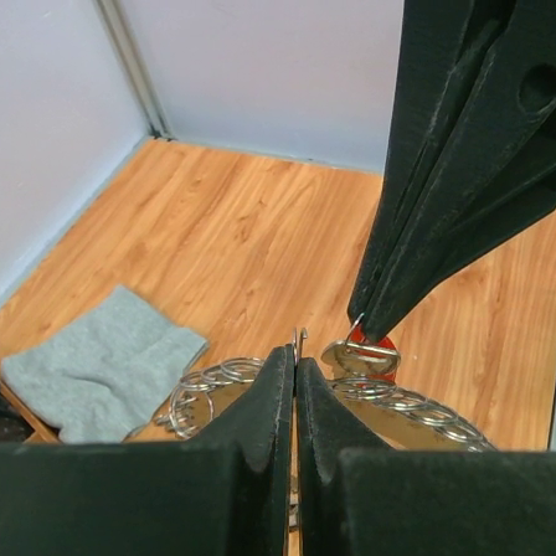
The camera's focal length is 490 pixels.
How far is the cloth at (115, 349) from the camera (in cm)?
54.7
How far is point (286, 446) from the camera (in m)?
0.08
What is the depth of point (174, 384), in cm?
55.5
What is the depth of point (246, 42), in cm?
71.3
